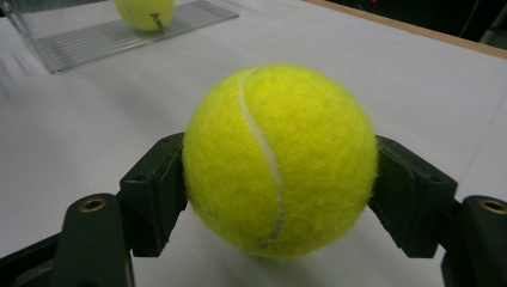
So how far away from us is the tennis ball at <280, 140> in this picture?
69 mm
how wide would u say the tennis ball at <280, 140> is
60 mm
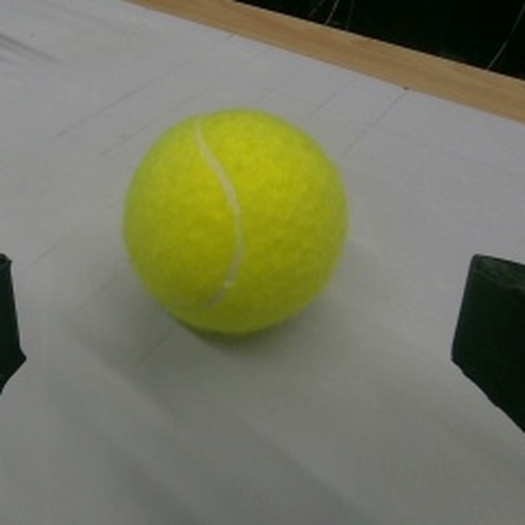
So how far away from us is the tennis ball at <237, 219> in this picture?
115 mm
